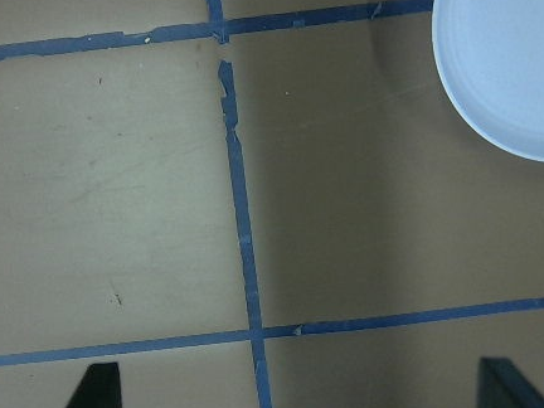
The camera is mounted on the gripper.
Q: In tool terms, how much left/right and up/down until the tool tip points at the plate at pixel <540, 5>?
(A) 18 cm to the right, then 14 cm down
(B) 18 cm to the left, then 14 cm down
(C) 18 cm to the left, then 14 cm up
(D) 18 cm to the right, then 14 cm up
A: D
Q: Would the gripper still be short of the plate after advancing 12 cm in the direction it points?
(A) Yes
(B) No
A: A
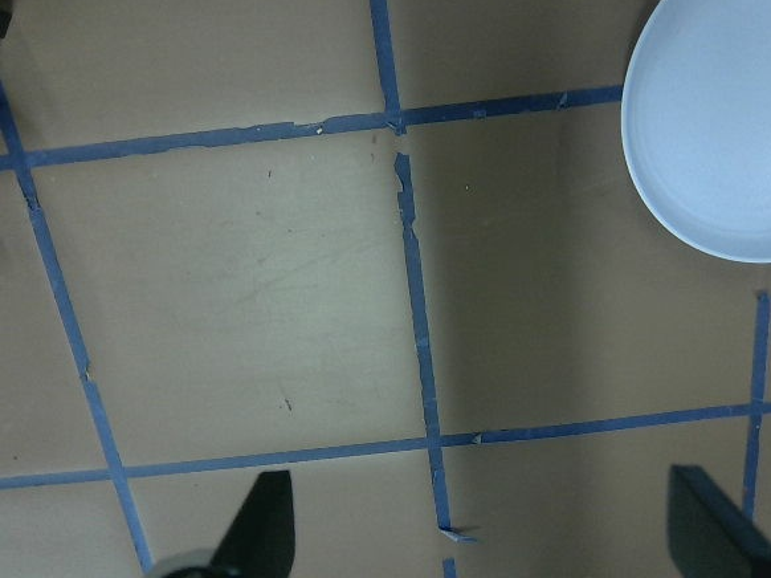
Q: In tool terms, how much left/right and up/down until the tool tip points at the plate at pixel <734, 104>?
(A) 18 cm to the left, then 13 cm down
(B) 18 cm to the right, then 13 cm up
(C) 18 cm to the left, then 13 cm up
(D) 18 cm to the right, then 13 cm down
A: B
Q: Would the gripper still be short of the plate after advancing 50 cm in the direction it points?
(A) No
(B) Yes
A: A
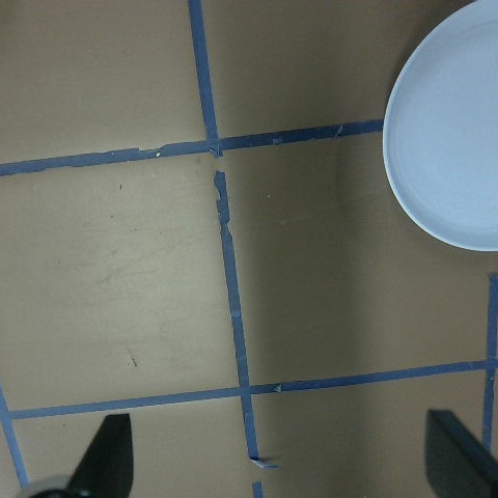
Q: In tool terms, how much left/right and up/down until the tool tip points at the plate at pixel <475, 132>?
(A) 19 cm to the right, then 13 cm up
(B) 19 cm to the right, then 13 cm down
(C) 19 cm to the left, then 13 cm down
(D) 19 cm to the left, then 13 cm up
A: A
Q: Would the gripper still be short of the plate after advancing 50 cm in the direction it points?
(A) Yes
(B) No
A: B
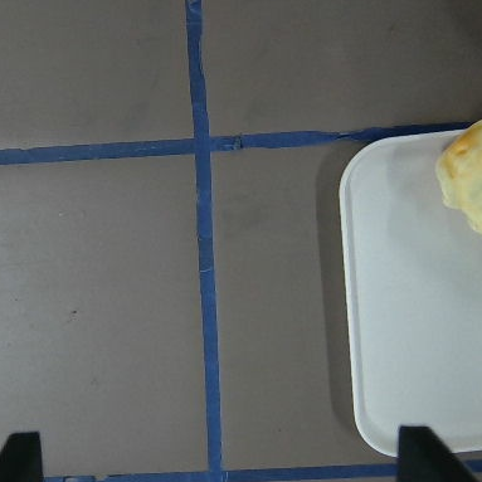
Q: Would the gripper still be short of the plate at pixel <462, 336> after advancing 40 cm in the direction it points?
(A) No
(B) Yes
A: A
